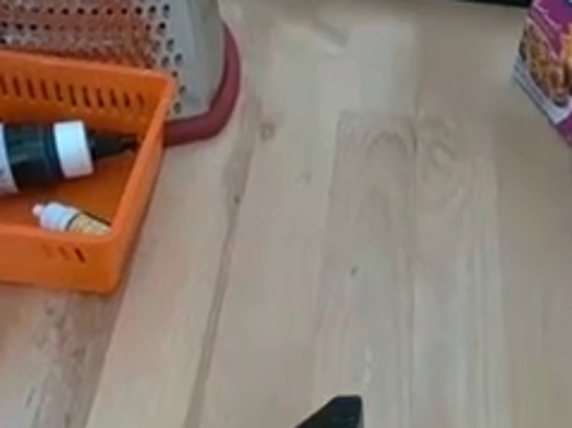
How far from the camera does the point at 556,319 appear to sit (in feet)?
1.224

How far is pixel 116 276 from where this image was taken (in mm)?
372

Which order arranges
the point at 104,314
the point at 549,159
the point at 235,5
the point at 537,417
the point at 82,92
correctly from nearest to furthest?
the point at 537,417
the point at 104,314
the point at 82,92
the point at 549,159
the point at 235,5

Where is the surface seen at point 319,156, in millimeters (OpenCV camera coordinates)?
(21, -32, 451)

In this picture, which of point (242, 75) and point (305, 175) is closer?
point (305, 175)

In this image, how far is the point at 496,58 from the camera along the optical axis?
51.3cm

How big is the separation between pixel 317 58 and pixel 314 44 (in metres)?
0.016

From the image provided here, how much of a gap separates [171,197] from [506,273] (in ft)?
0.600

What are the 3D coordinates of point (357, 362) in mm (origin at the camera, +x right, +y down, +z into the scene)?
(34, 70, 359)

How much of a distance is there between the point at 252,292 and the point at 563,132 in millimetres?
218

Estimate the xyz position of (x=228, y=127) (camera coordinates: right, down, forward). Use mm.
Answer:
(-31, -49, 465)

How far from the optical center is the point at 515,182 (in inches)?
17.21

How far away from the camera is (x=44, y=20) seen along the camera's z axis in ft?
1.360

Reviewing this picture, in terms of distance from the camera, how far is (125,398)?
0.349 meters

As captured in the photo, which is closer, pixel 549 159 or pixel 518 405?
pixel 518 405

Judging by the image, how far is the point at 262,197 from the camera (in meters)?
0.429

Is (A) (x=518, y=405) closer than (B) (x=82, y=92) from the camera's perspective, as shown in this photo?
Yes

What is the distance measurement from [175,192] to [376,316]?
0.432 ft

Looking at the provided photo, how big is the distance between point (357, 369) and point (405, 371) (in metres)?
0.023

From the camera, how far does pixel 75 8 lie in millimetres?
410

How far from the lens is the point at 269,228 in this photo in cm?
41.3

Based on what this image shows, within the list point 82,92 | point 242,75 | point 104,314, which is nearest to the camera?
point 104,314

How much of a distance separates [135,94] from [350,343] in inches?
6.56
